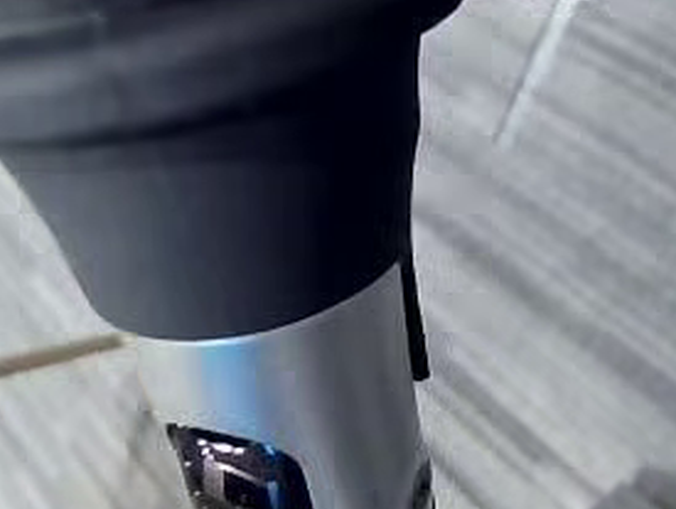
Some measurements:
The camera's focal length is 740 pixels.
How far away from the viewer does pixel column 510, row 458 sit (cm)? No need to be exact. Depth: 70 cm.
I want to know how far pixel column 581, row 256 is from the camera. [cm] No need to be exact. The camera is 62 cm from pixel column 581, row 256.
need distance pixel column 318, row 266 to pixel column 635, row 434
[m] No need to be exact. roughly 0.62 m
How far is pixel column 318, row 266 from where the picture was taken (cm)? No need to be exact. It's roughly 6 cm from the lens.
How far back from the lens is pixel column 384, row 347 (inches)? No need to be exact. Depth: 3 in.
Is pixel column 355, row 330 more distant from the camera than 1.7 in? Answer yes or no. yes
